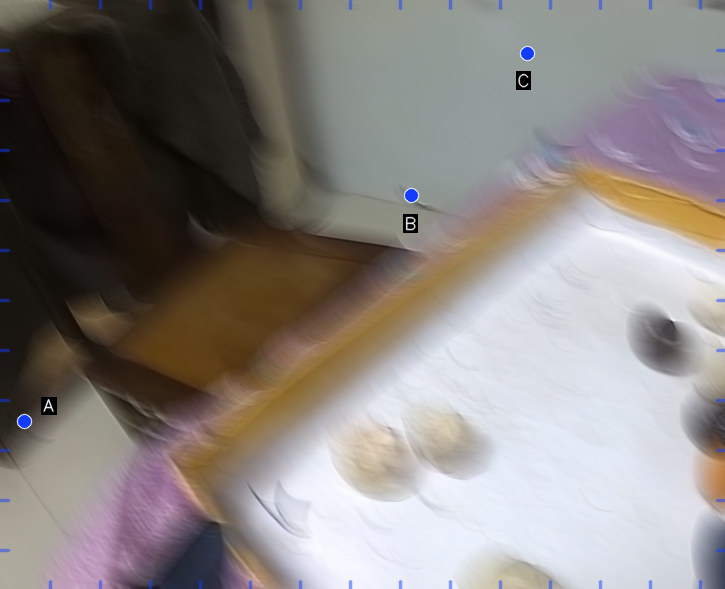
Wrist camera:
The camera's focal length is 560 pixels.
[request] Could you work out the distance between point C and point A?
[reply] Close to 1.74 m.
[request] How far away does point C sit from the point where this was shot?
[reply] About 1.36 m.
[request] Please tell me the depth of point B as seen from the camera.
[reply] Looks like 1.92 m.
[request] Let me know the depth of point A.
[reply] It's about 1.42 m away.
